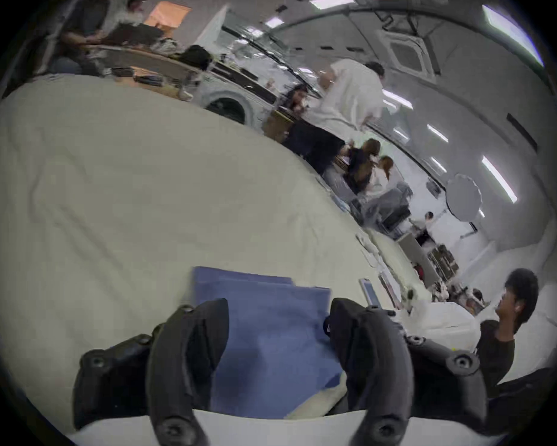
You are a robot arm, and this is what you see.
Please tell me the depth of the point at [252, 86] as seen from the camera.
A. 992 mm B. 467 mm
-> A.
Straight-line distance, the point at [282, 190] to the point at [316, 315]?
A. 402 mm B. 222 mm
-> A.
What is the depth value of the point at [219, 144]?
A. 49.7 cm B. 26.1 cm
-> A.
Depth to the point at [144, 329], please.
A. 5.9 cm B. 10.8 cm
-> B.
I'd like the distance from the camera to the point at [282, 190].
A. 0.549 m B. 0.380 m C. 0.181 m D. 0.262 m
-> A.
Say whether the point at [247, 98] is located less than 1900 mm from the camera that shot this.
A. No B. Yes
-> B.
